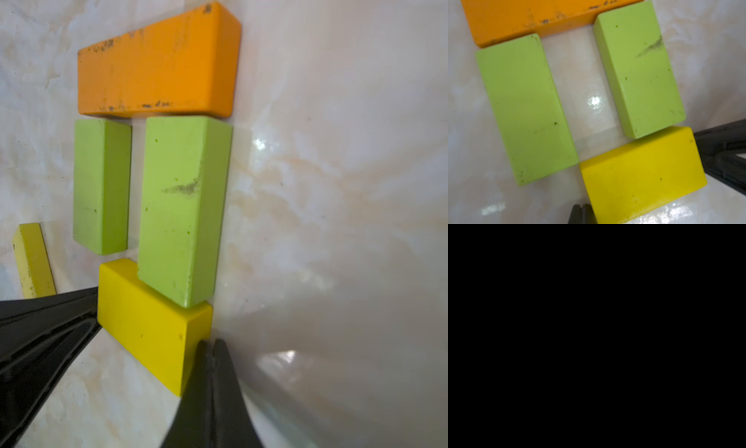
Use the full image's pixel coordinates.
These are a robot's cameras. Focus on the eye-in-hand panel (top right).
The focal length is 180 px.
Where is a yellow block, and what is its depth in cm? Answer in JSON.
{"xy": [642, 177], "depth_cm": 8.4}
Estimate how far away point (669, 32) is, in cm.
10.7
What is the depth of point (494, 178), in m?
0.09
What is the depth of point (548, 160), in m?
0.08
